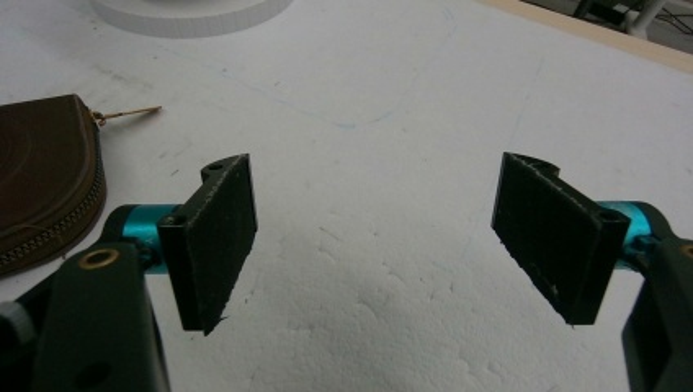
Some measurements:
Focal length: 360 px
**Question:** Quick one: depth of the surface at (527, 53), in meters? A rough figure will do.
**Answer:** 0.26

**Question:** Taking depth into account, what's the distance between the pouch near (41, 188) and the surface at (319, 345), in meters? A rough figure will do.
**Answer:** 0.13

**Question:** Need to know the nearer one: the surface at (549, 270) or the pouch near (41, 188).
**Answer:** surface at (549, 270)

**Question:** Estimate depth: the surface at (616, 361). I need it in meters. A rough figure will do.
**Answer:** 0.14

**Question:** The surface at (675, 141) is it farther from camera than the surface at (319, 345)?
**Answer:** yes

